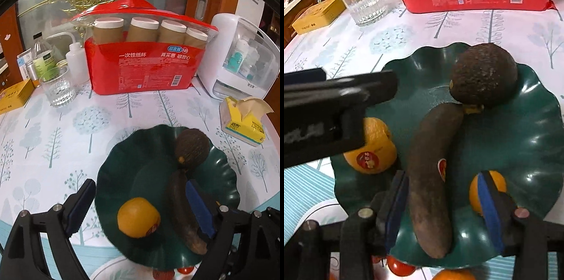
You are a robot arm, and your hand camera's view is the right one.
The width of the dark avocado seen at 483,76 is 6.3 cm.
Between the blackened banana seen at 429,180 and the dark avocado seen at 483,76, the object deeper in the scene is the dark avocado.
